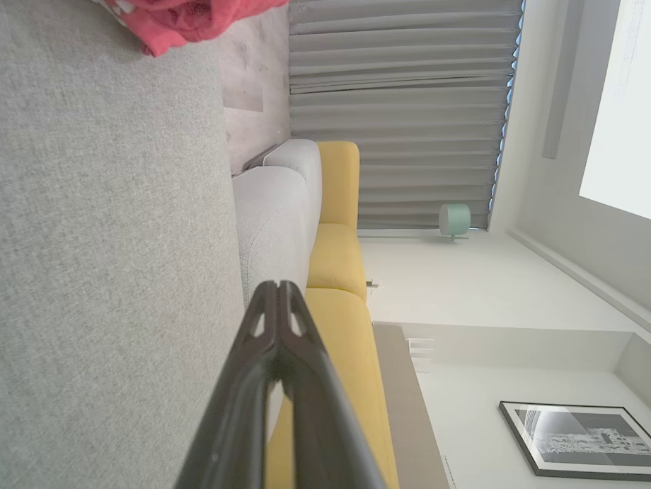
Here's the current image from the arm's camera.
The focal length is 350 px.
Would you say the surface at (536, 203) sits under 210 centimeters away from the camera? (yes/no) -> No.
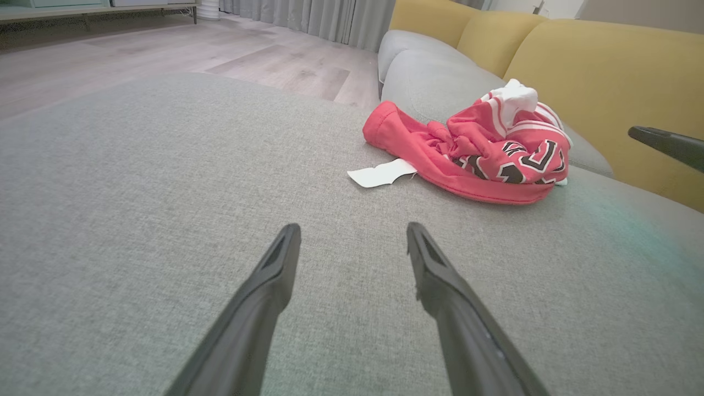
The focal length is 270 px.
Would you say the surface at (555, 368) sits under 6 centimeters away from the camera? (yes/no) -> No.
